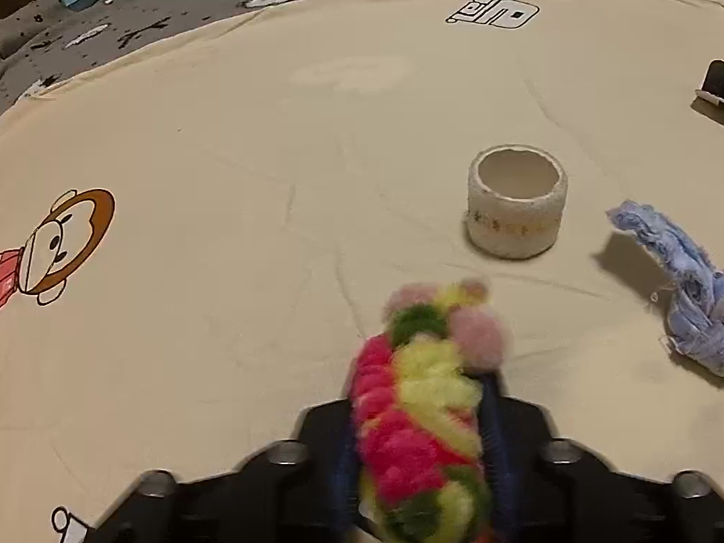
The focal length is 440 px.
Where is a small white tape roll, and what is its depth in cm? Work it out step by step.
Position in the image: (515, 210)
Endpoints: (467, 197), (564, 208)
Size in the image = sqrt((564 - 467)^2 + (208 - 197)^2) = 98 px
True size ≈ 3.2 cm
Distance from the camera = focal length * true size / size in the image = 440 * 3.2 / 98 = 14.4 cm
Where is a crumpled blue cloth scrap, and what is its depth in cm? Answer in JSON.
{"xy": [709, 315], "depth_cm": 11.0}
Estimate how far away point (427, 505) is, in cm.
7.4
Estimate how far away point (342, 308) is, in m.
0.139
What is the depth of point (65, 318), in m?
0.141
